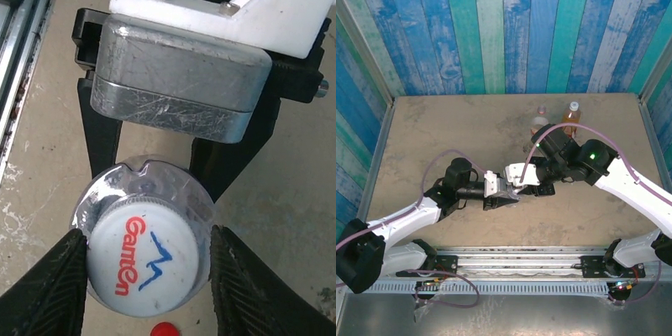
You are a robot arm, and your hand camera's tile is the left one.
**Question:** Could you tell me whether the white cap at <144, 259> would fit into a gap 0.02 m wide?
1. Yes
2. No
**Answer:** 2

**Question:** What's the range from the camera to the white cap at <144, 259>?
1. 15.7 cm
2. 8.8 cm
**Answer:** 2

